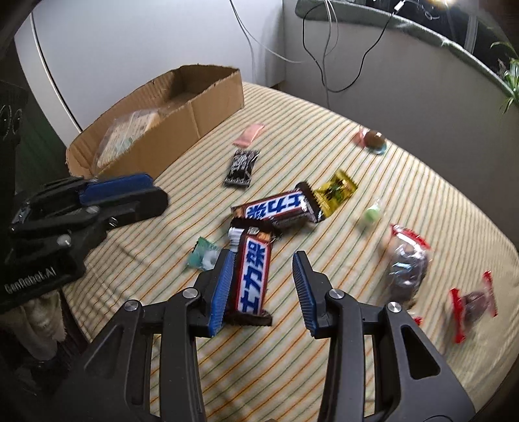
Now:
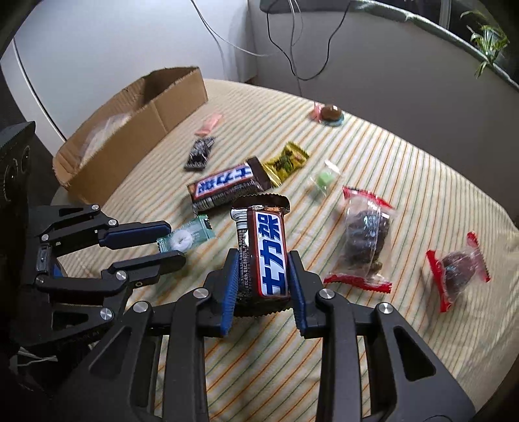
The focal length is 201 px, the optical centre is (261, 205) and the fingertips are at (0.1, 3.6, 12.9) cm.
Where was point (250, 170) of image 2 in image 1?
[303, 199]
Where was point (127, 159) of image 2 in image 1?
[155, 163]
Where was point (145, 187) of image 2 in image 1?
[177, 198]
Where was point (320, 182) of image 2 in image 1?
[368, 217]
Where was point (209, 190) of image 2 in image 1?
[260, 217]
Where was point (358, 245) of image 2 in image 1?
[403, 286]
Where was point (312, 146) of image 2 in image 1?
[358, 175]
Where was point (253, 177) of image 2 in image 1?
[306, 206]
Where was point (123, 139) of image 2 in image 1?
[152, 141]
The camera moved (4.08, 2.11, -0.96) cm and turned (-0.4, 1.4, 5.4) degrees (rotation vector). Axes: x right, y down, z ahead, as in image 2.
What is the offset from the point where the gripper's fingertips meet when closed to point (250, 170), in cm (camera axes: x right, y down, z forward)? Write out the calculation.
Match in image 1: (303, 199)
Lens distortion: small
Without the rotation = (303, 199) rotated by (0.4, -1.4, -5.4) degrees = (297, 194)
Parallax in x = 297 - 250 = 47 px
Pixels from centre = 297 - 261 = 36 px
Depth = (focal length * move right - pixels from centre * move ahead) / parallax = (201 * 4.08 - 36 * (-0.96)) / 47 = (820.08 - (-34.56)) / 47 = 854.64 / 47 = 18.2 cm
Right of the camera = (x - centre x) * depth / focal length = (250 - 261) * 18.2 / 201 = -1.0 cm
Down from the camera = (y - centre y) * depth / focal length = (170 - 205) * 18.2 / 201 = -3.2 cm
Offset = (right, down, depth) - fingertips = (-1.0, -3.2, 18.2) - (0.1, 3.6, 12.9) = (-1.1, -6.8, 5.3) cm
Between the fingers? no
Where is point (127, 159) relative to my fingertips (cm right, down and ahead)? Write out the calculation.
Match in image 1: (155, 163)
Lens distortion: too large to triangulate
Estimated depth ~ 20.6 cm
Right of the camera ~ -16.8 cm
Down from the camera ~ -5.8 cm
Offset = (right, down, depth) - fingertips = (-16.8, -5.8, 20.6) - (0.1, 3.6, 12.9) = (-16.9, -9.4, 7.7) cm
Between the fingers? no
